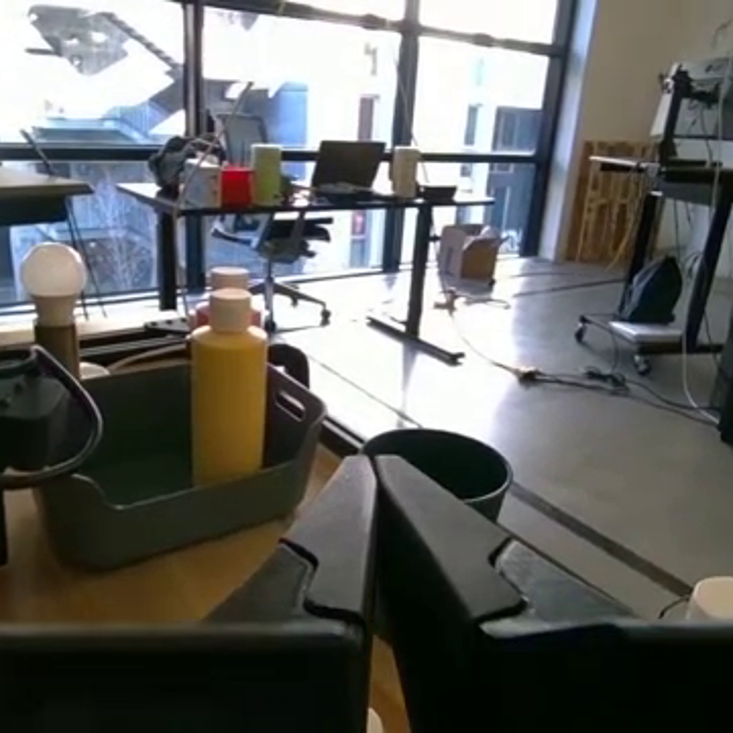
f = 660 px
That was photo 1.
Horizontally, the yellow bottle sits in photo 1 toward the left.
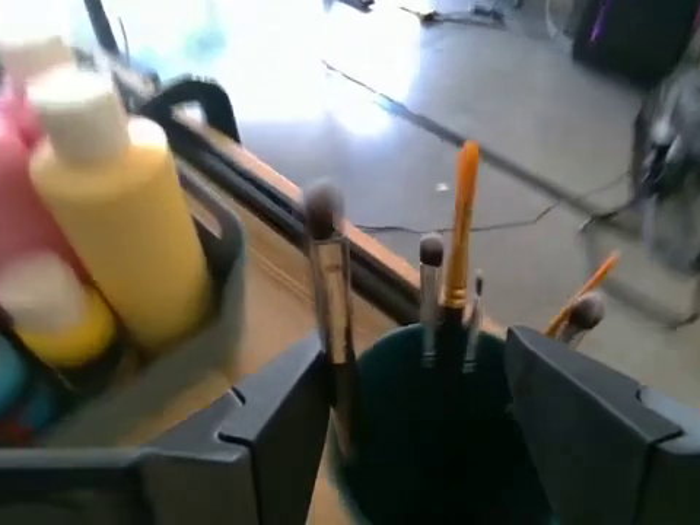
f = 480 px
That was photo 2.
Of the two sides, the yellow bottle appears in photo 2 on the left.
